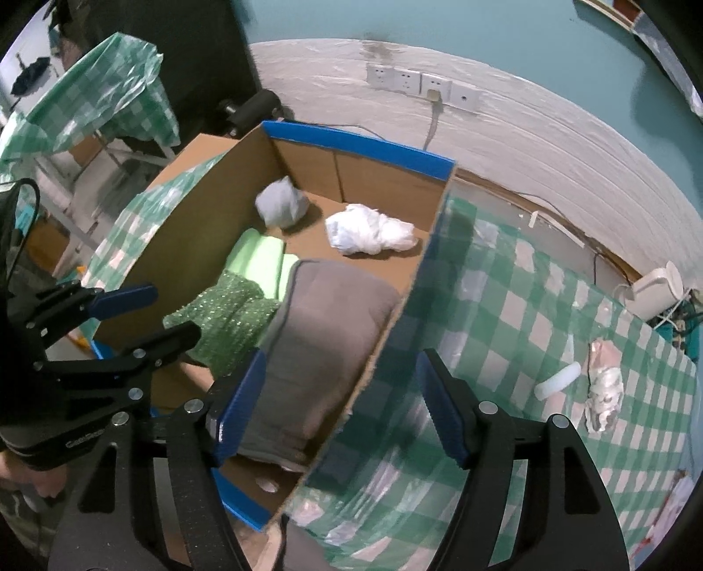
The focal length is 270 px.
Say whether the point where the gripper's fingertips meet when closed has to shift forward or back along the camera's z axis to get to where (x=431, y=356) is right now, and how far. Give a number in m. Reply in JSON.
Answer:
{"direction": "back", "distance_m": 0.025}

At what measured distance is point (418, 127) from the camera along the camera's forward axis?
2.389 feet

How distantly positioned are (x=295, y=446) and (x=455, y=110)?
827 millimetres

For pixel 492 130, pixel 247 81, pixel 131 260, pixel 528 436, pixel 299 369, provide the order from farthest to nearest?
pixel 247 81 → pixel 492 130 → pixel 131 260 → pixel 299 369 → pixel 528 436

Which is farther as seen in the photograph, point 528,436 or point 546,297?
point 546,297

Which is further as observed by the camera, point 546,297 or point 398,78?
point 398,78

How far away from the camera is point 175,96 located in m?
0.600

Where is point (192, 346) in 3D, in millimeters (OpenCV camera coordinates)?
(-90, 38, 145)

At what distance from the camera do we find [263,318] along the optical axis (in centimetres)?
25.8

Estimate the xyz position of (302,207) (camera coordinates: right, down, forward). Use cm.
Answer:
(-4.4, -9.1, 30.9)

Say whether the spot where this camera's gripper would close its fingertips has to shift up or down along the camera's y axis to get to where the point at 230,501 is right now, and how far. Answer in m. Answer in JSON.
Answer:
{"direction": "down", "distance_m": 0.095}

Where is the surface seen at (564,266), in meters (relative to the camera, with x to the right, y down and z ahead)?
(0.268, -0.022, 0.241)

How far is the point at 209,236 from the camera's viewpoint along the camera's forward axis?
27.8 centimetres

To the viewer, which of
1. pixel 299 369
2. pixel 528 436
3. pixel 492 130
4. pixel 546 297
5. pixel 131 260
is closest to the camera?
pixel 528 436

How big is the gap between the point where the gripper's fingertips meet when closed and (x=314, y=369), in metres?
0.085

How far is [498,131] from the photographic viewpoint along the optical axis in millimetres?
573

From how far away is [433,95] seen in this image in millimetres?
587

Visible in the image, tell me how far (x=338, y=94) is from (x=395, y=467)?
0.984m

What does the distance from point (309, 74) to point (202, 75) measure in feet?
1.242

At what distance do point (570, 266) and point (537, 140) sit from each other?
0.397 metres

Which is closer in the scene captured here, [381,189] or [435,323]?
[435,323]

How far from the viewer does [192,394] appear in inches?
9.78

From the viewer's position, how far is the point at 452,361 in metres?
0.223

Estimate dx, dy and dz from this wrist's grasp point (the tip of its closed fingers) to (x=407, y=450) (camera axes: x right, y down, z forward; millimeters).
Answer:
(57, 108, 70)

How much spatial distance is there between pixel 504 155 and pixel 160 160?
1086 mm

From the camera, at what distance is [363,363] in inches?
8.57

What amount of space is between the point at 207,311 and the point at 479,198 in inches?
32.36
